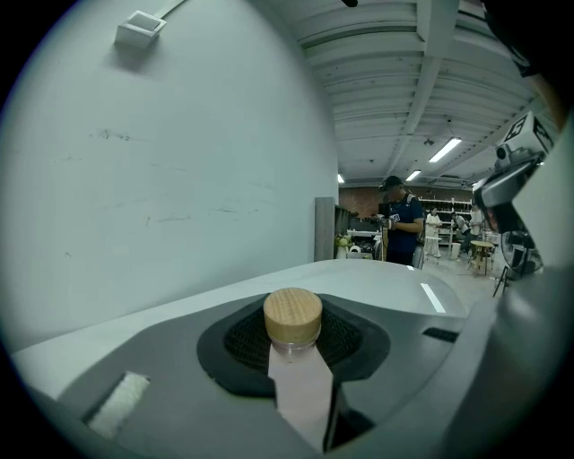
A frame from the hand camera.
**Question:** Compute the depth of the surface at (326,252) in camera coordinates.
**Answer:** 34.9 inches.

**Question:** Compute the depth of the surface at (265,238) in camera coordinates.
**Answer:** 18.4 inches.

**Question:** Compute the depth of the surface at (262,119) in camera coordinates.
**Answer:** 16.1 inches.

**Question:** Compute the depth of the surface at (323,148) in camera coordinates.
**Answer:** 42.1 inches.

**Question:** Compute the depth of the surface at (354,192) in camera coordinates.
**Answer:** 183.0 inches.

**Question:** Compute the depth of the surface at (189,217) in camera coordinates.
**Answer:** 9.7 inches.

